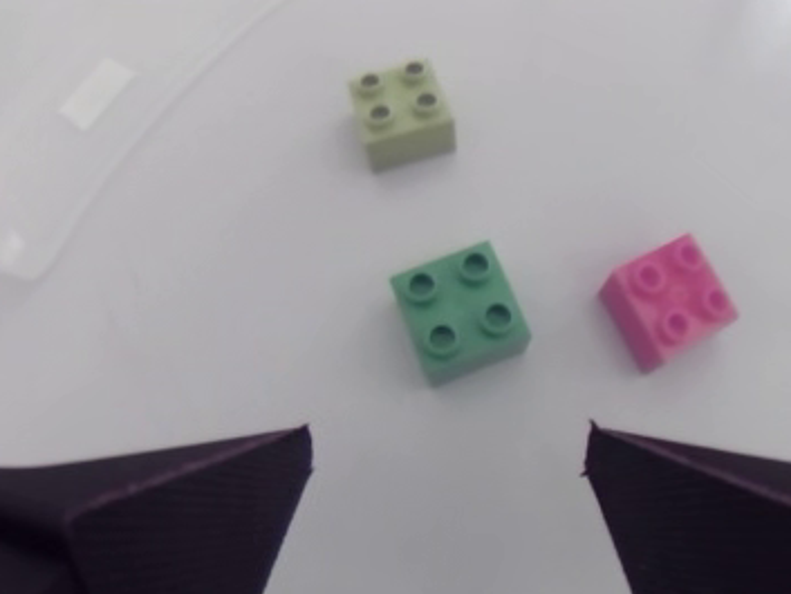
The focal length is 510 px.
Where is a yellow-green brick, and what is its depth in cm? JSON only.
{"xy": [402, 113], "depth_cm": 16.2}
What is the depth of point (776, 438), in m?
0.143
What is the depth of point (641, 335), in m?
0.143
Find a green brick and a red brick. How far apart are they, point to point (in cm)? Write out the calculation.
Green brick: pixel (462, 310), depth ~ 14.1 cm
Red brick: pixel (668, 299), depth ~ 14.0 cm
Offset across the image ~ 6.1 cm
Depth offset = 14.1 - 14.0 = 0.1 cm
Distance = sqrt(offset across the image**2 + depth offset**2) = sqrt(6.1**2 + 0.1**2) = 6.1 cm
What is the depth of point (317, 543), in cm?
14.1
